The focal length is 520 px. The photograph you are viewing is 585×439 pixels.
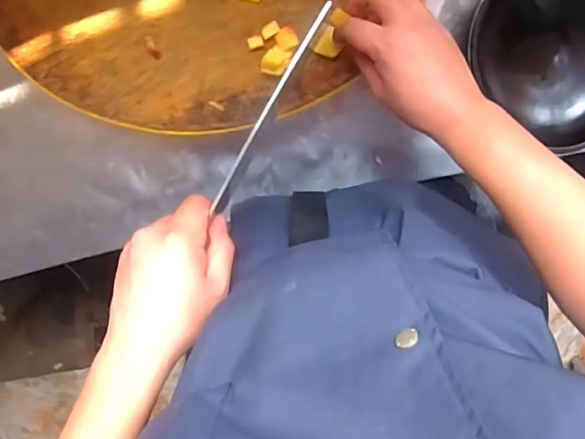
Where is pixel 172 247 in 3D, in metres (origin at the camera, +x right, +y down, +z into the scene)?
(-0.083, 0.019, 0.357)

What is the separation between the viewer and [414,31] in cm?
38.5

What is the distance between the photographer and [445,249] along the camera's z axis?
1.338ft

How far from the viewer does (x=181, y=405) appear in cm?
29.8

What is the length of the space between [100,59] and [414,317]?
0.381 metres

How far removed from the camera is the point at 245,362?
0.309 metres

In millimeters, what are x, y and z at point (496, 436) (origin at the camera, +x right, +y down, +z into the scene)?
(87, 90, 195)

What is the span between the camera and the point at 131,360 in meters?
0.346

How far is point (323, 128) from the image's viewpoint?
57.9 cm

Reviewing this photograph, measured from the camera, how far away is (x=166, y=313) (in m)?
0.353

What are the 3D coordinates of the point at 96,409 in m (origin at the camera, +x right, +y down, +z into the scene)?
(-0.143, 0.135, 0.341)

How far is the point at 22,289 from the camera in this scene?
1.547 metres

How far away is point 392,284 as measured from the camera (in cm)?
27.7
